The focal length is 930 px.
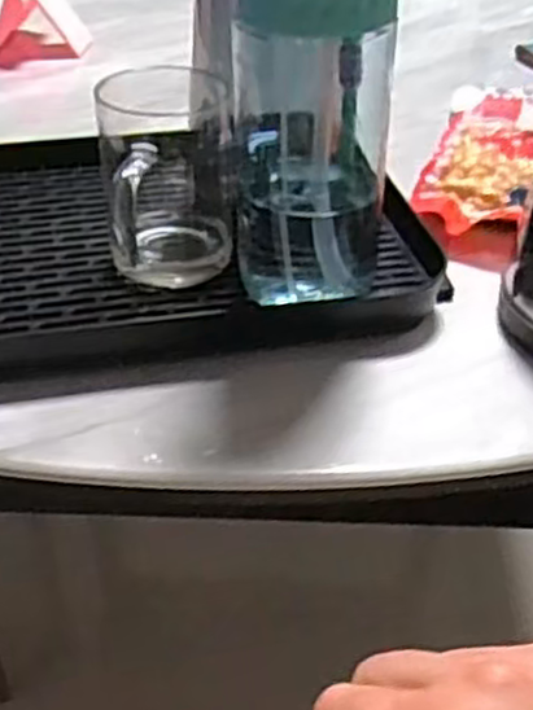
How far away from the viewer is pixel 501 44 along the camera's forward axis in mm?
910

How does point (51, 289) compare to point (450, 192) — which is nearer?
point (51, 289)

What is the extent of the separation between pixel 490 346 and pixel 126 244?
0.203m

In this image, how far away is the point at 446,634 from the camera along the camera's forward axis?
1.740 metres

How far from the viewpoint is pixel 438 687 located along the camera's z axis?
0.248m

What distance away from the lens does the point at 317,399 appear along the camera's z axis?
0.491 metres

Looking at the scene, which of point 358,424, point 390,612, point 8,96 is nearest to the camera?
point 358,424

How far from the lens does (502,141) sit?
686 millimetres

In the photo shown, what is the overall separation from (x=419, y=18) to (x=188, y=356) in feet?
2.028

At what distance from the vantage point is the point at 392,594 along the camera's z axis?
1.740 meters

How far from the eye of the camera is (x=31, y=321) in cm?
50.8

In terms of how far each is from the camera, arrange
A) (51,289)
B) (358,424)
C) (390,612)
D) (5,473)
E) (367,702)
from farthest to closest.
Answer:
(390,612) > (51,289) > (358,424) > (5,473) > (367,702)

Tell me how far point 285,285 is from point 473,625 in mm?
1406

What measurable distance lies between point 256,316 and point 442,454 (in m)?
0.134

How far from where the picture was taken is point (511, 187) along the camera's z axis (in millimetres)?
625

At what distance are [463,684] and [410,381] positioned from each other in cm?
26.4

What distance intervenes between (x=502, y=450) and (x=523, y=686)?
0.219 metres

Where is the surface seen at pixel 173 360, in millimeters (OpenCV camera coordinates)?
(-51, 4, 514)

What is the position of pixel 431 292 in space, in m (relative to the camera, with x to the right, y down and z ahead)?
(0.093, -0.034, 0.532)

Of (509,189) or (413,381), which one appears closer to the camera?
(413,381)

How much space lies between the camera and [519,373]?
0.494m

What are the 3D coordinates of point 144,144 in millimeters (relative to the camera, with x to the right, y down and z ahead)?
(-61, -105, 486)

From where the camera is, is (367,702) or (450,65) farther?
(450,65)
